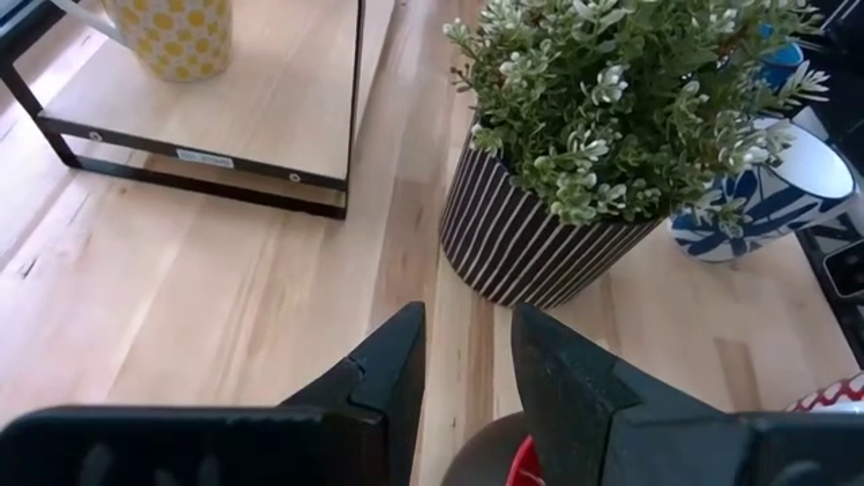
For a straight-on approach to the potted plant near (623, 89), shift the end effector 7.2 centimeters right and 5.5 centimeters up.
To be level with the potted plant near (623, 89), the gripper must still advance 10.6 centimeters.
